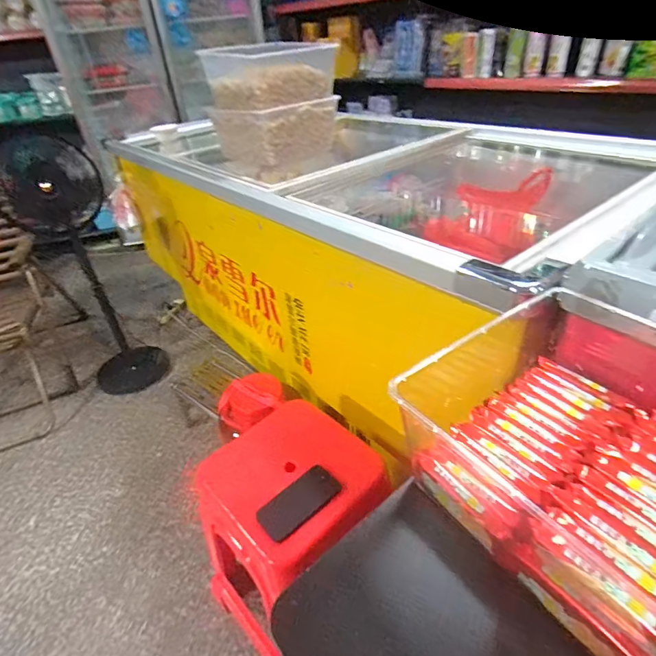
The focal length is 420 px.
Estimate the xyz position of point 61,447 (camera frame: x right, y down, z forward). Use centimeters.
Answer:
(-96.3, 43.0, 151.1)

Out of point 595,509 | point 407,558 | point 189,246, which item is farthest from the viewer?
point 189,246

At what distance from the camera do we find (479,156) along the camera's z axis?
2.015 metres

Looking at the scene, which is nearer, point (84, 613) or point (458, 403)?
point (458, 403)

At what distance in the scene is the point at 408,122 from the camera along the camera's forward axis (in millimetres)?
2391

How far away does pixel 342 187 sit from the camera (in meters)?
1.198

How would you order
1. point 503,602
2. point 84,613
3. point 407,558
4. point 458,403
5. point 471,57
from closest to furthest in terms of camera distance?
point 503,602, point 407,558, point 458,403, point 84,613, point 471,57

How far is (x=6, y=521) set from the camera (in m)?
1.279

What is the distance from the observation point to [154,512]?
4.170ft

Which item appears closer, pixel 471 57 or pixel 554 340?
pixel 554 340

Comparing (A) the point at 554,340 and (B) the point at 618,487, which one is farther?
(A) the point at 554,340

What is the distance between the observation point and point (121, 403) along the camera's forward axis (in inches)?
66.57

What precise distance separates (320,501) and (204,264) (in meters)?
1.011

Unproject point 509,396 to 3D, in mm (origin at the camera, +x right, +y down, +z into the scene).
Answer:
(220, 84, 507)

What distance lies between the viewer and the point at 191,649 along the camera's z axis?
98.3 centimetres

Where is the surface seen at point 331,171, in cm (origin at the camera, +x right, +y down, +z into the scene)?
(1.0, -42.4, 113.4)

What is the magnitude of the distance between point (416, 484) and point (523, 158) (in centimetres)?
191.6

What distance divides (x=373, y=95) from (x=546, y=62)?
104.9 cm

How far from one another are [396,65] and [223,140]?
1.450 m

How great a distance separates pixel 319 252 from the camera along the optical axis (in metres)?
0.984

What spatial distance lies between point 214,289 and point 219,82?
0.638 meters

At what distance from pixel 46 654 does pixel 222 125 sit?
1.428m

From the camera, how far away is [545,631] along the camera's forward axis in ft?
1.197
